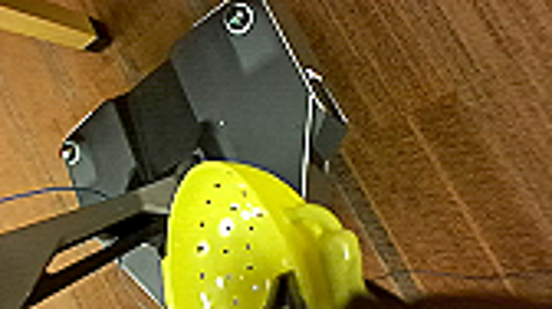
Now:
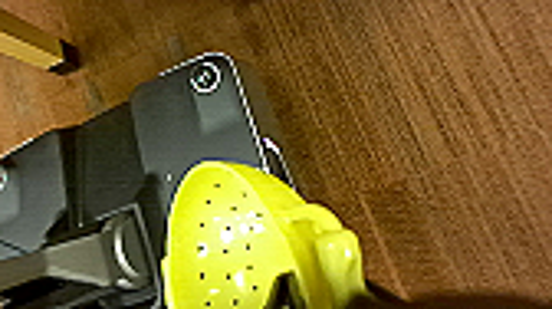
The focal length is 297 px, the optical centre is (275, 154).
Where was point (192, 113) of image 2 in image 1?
[231, 56]
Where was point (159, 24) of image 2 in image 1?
out of view
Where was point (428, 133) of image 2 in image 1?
[476, 36]
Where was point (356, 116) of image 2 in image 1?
[394, 35]
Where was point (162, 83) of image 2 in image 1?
[197, 34]
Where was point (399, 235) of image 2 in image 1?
[452, 148]
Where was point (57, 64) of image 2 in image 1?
[91, 42]
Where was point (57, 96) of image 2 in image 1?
[97, 75]
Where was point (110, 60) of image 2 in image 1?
[138, 29]
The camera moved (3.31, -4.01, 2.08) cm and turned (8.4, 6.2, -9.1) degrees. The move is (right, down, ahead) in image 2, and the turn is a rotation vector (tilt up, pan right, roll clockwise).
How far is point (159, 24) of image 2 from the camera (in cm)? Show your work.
Match in image 1: out of view, so can't triangulate
Depth by eye ~ 90.2 cm
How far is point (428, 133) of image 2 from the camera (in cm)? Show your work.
Match in image 1: (476, 36)
Lens distortion: small
Corrected for the turn = (476, 36) rotated by (-8.4, -6.2, 9.1) degrees = (437, 117)
Shift in y = 117 - 133 = -16 px
Pixels from centre = 117 - 154 = -37 px
Depth = (focal length * move down - pixels from centre * move ahead) / shift = (297 * (-4.01) - (-37) * 2.08) / (-16) = (-1190.97 - (-76.96)) / (-16) = -1114.01 / (-16) = 69.6 cm
